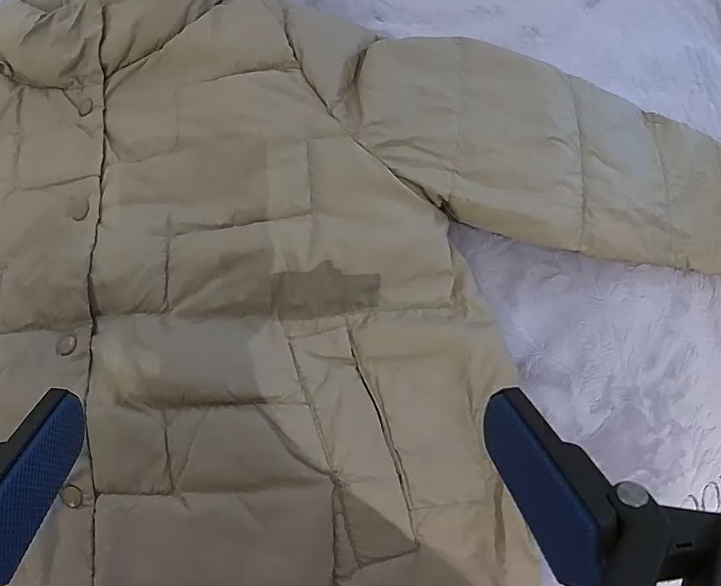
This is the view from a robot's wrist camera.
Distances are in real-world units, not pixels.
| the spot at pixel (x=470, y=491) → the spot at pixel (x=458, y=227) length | 179mm |
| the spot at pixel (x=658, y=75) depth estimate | 393mm |
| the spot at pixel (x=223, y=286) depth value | 297mm |
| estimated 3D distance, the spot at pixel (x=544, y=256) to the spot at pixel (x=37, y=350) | 368mm |
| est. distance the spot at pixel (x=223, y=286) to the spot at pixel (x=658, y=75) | 476mm |
